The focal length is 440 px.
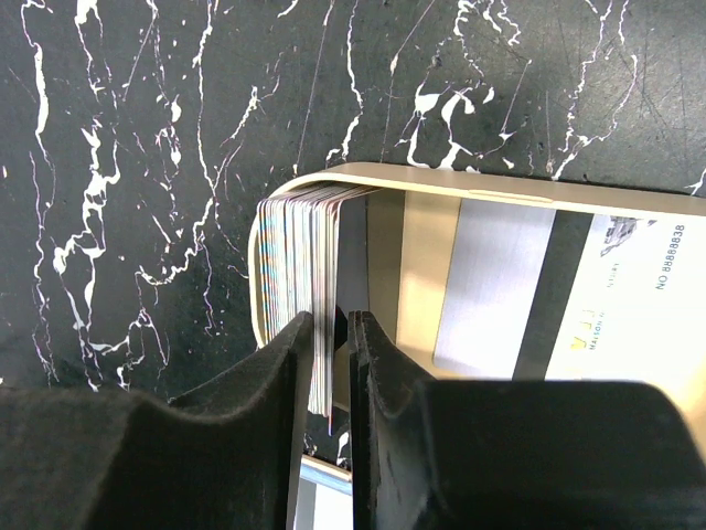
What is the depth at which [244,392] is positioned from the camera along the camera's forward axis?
0.076 metres

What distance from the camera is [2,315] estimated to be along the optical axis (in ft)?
1.089

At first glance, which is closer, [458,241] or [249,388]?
[249,388]

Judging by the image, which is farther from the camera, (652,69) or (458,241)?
(458,241)

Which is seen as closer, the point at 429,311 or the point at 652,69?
the point at 652,69

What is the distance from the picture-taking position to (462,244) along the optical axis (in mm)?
186

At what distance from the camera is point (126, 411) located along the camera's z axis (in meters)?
0.032

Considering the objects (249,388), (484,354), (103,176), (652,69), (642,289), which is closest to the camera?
(249,388)

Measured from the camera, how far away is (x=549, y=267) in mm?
177

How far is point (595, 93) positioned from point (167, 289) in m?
0.236

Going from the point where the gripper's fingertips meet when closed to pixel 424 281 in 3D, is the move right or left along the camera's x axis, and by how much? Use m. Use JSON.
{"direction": "right", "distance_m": 0.040}

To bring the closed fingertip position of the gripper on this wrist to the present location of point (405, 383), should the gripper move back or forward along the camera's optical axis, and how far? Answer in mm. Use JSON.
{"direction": "back", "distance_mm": 68}

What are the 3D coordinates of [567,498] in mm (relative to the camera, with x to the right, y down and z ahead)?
(14, 16, 29)

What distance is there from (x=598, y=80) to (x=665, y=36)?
0.070 feet

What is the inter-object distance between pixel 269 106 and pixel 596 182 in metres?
0.139

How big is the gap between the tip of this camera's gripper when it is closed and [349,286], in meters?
0.017

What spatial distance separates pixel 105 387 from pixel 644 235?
34.6 cm

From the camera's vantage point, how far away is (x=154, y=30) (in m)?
0.202

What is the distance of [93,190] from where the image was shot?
0.824ft

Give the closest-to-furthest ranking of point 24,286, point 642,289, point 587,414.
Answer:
point 587,414
point 642,289
point 24,286

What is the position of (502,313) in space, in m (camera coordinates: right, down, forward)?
(0.065, 0.019, 0.191)

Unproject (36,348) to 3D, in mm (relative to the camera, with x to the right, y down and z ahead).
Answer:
(-245, 61, 331)

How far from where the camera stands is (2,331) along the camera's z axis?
340 mm

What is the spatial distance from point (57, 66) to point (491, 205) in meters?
0.235

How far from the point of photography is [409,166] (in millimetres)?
183

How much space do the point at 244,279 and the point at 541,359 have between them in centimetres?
15.3

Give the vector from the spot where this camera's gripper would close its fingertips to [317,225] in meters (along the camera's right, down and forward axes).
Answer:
(-0.004, -0.031, -0.004)
